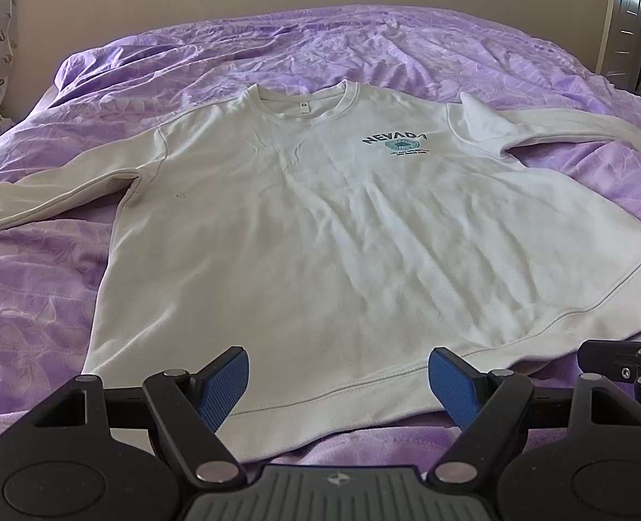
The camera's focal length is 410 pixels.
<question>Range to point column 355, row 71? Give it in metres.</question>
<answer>0.729 metres, roughly.</answer>
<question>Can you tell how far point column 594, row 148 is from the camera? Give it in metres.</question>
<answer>It's roughly 0.431 metres from the lens.</answer>
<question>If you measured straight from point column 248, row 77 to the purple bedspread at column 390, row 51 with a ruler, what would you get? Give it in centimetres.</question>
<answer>Approximately 35.6 centimetres.</answer>
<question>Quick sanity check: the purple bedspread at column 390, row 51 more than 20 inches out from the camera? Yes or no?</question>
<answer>yes</answer>
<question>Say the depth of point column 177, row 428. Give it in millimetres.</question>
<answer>I'd say 73 millimetres.</answer>
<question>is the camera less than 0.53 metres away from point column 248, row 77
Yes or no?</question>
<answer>no</answer>
